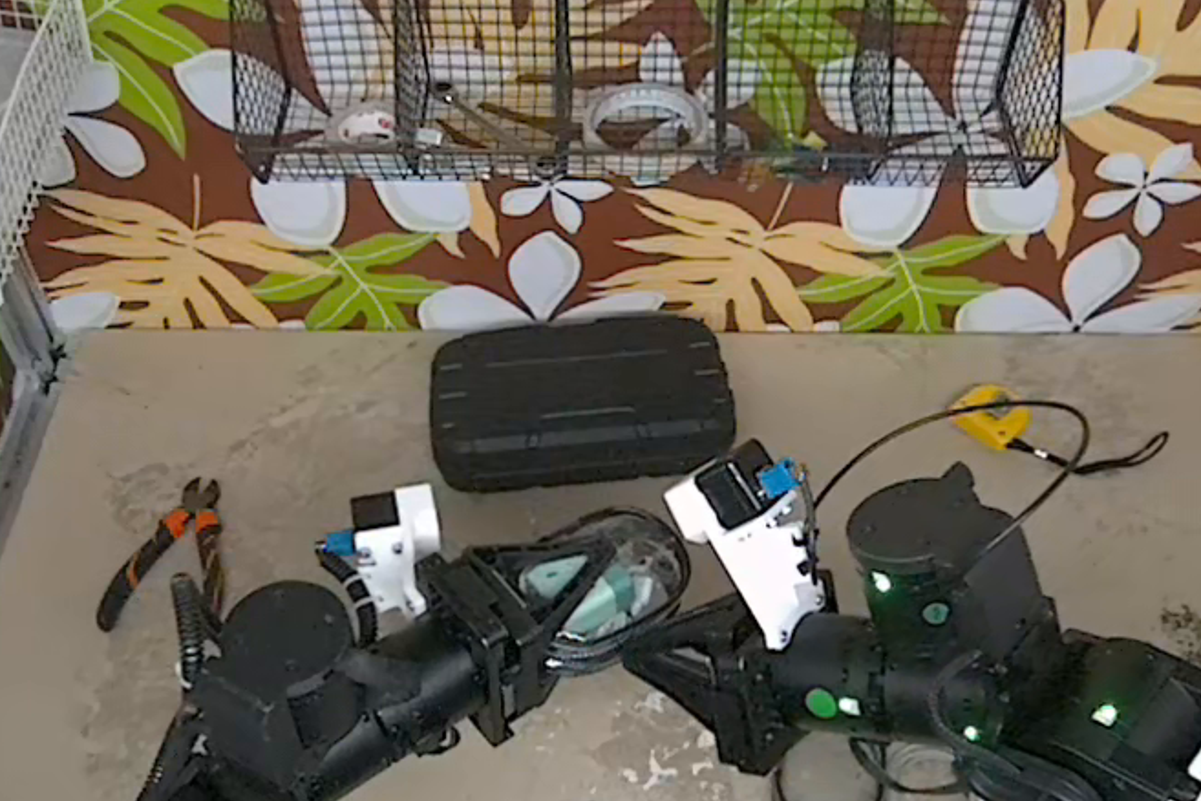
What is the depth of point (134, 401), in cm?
120.4
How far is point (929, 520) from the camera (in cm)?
55.6
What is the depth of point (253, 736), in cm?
56.0
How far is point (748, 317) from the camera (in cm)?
125.8
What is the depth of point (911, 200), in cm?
115.5
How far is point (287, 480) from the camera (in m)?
1.136
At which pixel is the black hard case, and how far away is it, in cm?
(510, 405), 111.7 cm
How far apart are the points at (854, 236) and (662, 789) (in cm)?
52.2
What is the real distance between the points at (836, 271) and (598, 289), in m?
0.218
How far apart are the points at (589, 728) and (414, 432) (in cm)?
32.5
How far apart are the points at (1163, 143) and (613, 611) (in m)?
0.700
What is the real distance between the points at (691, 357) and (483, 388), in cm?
18.1
